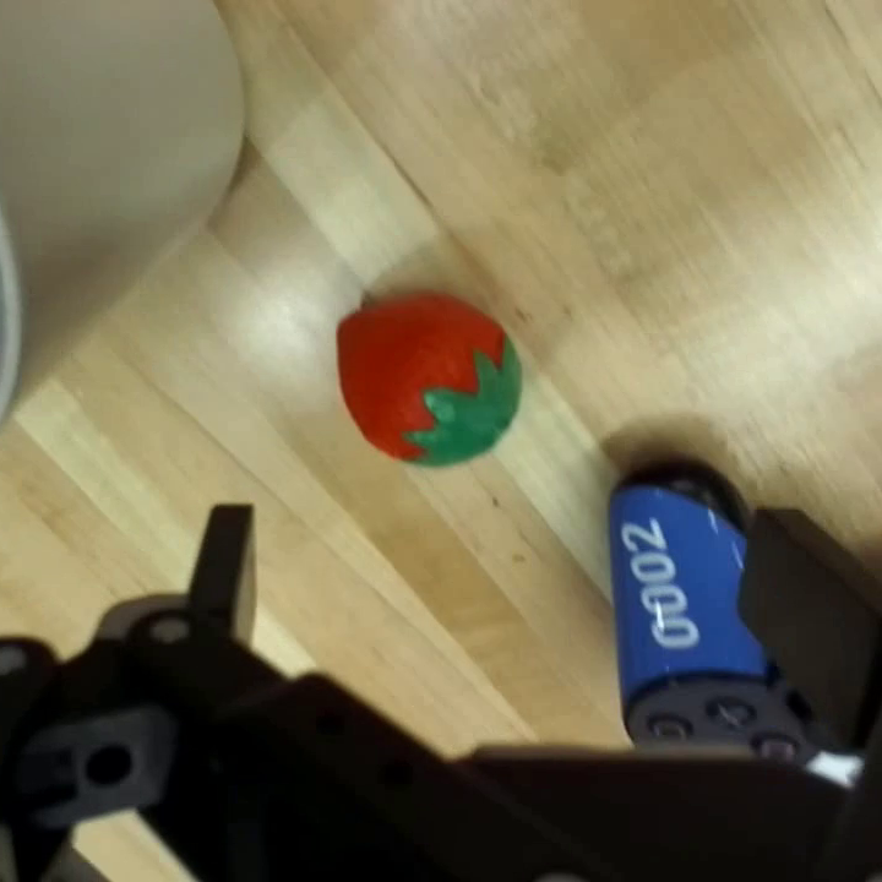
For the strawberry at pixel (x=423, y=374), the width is 45 millimetres.
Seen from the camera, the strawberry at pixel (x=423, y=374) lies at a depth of 210 millimetres.
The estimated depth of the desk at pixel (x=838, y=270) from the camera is 208 millimetres.
